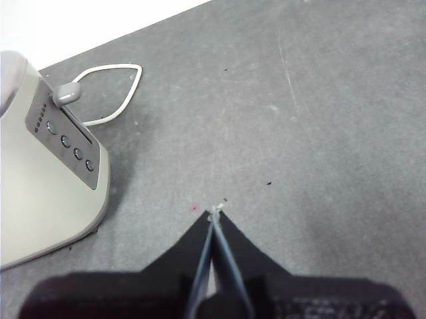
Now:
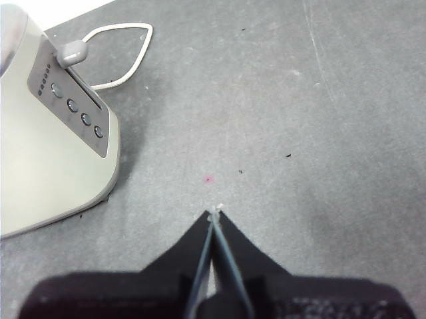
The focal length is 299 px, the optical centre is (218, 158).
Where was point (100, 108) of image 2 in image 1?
[91, 143]
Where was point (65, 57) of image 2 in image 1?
[60, 97]
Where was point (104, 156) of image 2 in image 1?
[94, 188]
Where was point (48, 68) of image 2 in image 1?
[44, 108]
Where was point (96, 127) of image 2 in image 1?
[87, 161]
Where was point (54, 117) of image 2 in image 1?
[49, 153]
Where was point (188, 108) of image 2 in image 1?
[175, 141]
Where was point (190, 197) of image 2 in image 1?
[177, 226]
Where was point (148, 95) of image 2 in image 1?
[137, 130]
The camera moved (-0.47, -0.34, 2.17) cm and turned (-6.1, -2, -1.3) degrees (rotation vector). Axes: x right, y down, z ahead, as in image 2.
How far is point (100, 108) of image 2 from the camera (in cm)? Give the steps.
In image 1: (91, 143)
Lens distortion: small
Corrected for the turn = (91, 143) rotated by (6.1, 2, 1.3) degrees = (103, 108)
Disparity in x = 103 - 100 = 3 px, too small to triangulate
Depth by eye ≈ 34.8 cm
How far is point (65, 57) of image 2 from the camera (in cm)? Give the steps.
In image 1: (60, 97)
Lens distortion: small
Corrected for the turn = (60, 97) rotated by (6.1, 2, 1.3) degrees = (71, 61)
Disparity in x = 71 - 65 = 6 px, too small to triangulate
Depth by eye ≈ 28.5 cm
